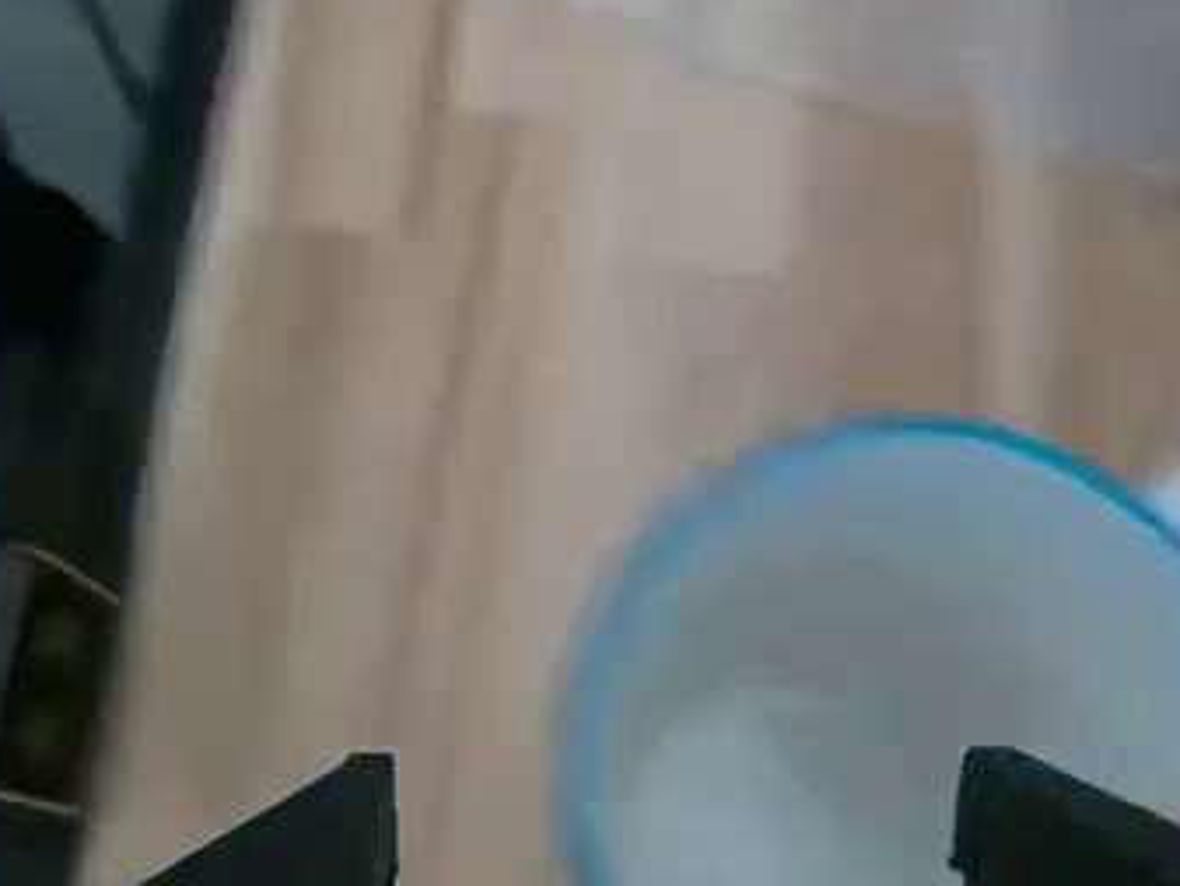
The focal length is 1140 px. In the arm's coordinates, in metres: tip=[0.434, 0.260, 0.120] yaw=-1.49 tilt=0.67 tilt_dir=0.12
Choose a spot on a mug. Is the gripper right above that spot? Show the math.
Mug: pixel (765, 796)
Going straight down, the gripper lands at: (644, 877)
Offset right in the image ~ 0.023 m
Offset up in the image ~ 0.015 m
Image right, in the arm's axes = (cos(yaw), sin(yaw)) = (cos(-1.49), sin(-1.49)) = (0.081, -0.997)
Image up, in the arm's axes = (-sin(yaw), cos(yaw)) = (0.997, 0.081)
Move = offset right * image right + offset up * image up = 0.023 * (0.081, -0.997) + 0.015 * (0.997, 0.081) = (0.017, -0.022) m
Goal = tip + move = (0.434, 0.260) + (0.017, -0.022) = (0.451, 0.238) m
Distance to move = sqrt(0.017**2 + (-0.022)**2) = 0.028 m
Lined up (within 0.02 m)? 0.028 >= 0.02, so no
